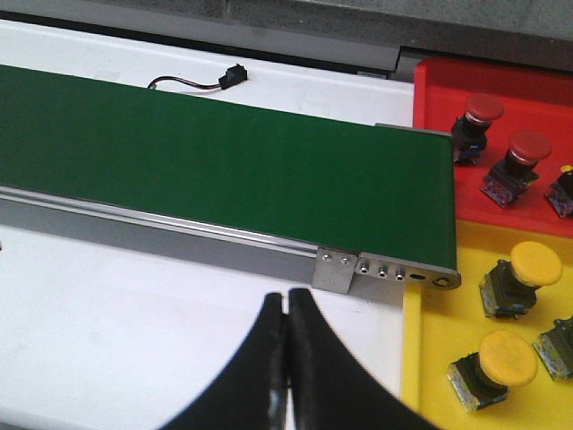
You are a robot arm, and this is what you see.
- Would at least one of these be false in the camera view: 'the red button at (484, 107) is right of the gripper', 'the gripper is left of the red button at (484, 107)'?
(A) no
(B) yes
- (A) no
- Shifting the gripper to the camera's right: is that moving closer to the yellow button at (538, 266)?
(A) no
(B) yes
- (B) yes
- If the items were listed from top to bottom as they appear in the image, would the yellow button at (538, 266) come before the red button at (484, 107)?
(A) yes
(B) no
- (B) no
